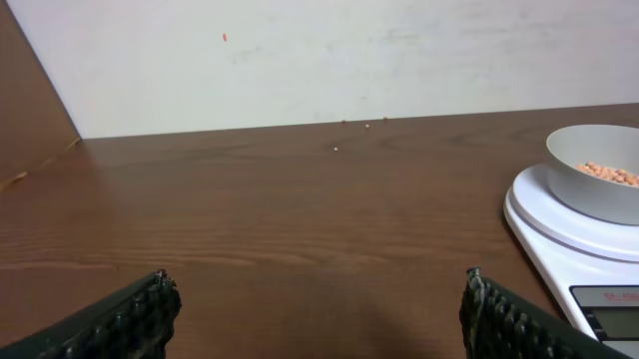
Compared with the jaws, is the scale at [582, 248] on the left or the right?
right
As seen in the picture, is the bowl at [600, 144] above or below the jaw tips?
above
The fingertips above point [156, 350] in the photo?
yes
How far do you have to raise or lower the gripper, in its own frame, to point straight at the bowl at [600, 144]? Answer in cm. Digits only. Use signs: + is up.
-4.0
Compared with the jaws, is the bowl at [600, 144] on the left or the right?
right
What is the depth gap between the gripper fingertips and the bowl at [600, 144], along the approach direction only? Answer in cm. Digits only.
24.4
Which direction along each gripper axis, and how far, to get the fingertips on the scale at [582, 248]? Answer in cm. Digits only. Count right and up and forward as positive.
21.8, -9.7, 14.6
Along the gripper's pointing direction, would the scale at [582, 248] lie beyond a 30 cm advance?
no
